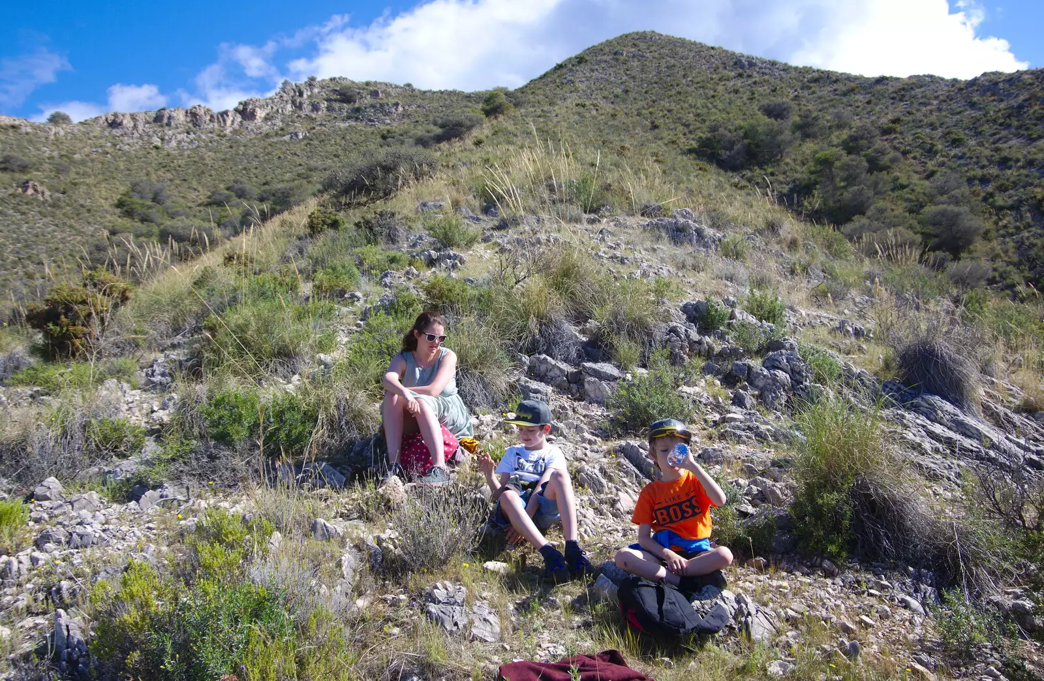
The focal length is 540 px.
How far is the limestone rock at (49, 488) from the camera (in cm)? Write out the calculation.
Edges: (33, 490), (63, 490)
Real size: about 18.0 cm
Size in pixels = 63 - 33 = 30 px
Distance from the camera = focal length * real size / size in pixels = 540 * 18.0 / 30 = 324.0 cm
